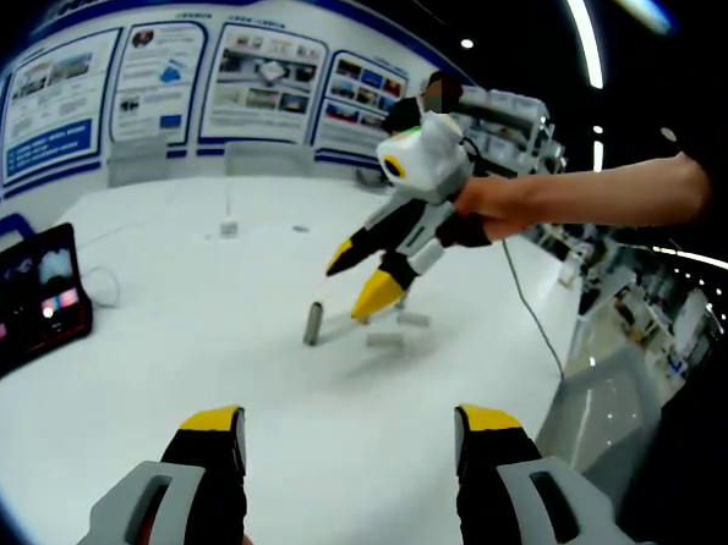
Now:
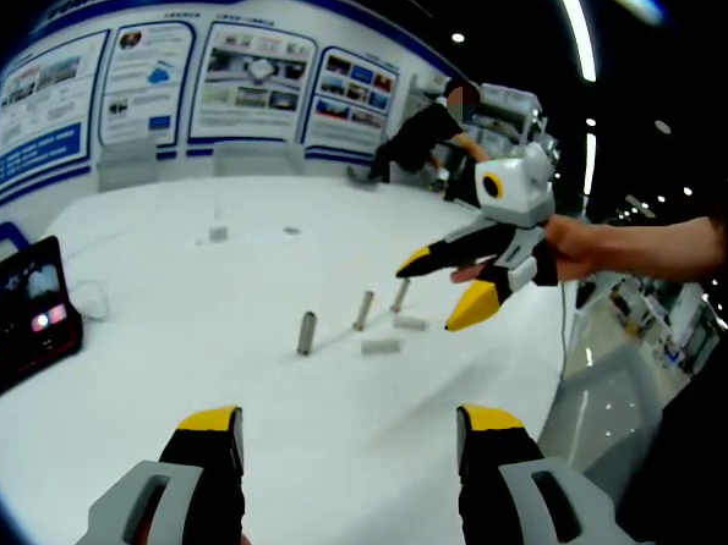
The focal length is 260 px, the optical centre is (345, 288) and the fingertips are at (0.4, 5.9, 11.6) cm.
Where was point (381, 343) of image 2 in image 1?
[385, 337]
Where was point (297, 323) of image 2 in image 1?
[305, 313]
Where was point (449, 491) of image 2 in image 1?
[448, 491]
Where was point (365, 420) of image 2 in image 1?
[368, 415]
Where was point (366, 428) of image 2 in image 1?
[369, 423]
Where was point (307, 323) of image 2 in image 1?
[314, 313]
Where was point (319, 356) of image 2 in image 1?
[325, 347]
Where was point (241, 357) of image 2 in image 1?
[248, 347]
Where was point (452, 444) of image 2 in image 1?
[450, 443]
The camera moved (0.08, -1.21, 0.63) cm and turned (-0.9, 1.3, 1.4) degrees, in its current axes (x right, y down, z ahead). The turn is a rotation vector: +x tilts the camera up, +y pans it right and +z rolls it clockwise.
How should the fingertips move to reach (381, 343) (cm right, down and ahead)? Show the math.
Same point in image 1: (385, 337)
Lens distortion: too large to triangulate
Depth by eye: about 31.5 cm
Right of the camera: about 4.4 cm
Down from the camera: about 6.9 cm
From the fingertips = (right, down, depth) - fingertips = (4.4, 6.9, 31.5) - (0.4, 5.9, 11.6) = (4.0, 1.0, 19.9) cm
Between the fingers? no
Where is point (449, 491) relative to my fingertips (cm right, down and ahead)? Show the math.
Same point in image 1: (448, 491)
Lens distortion: too large to triangulate
Depth by eye: about 17.1 cm
Right of the camera: about 9.7 cm
Down from the camera: about 19.0 cm
From the fingertips = (right, down, depth) - fingertips = (9.7, 19.0, 17.1) - (0.4, 5.9, 11.6) = (9.3, 13.1, 5.5) cm
Between the fingers? no
